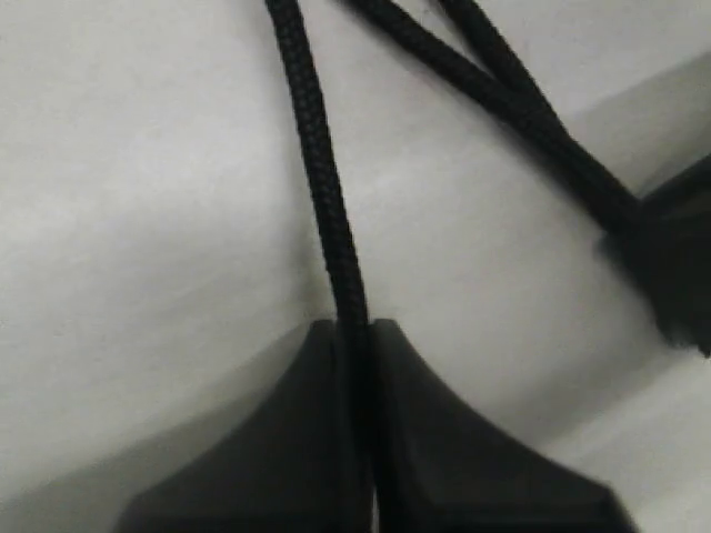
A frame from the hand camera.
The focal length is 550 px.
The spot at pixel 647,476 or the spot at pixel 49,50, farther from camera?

the spot at pixel 647,476

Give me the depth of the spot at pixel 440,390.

85 mm

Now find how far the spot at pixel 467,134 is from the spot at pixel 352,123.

27 mm

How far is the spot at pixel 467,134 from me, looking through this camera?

125 mm

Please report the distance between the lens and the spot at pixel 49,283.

106 mm

